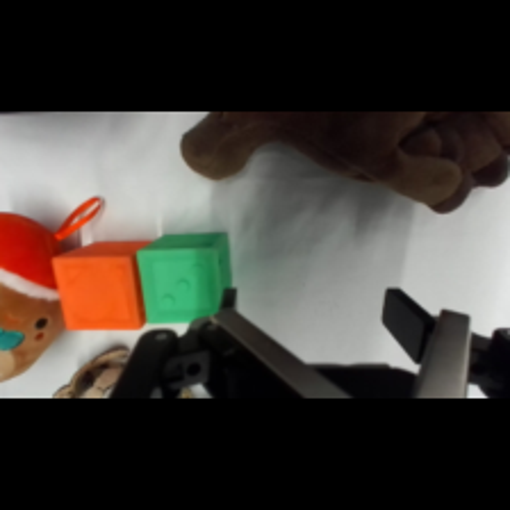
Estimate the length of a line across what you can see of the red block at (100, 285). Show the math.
Physical size ≈ 5.5 cm
Opposite edges: (58, 285), (140, 285)
Size in pixels = 140 - 58 = 82 px
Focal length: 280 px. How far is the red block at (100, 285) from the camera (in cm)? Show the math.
Depth = focal length · physical size / size in pixels = 280 · 5.5 / 82 = 18.8 cm
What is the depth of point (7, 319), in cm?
18.0
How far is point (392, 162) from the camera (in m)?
0.162
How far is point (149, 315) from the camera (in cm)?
19.3
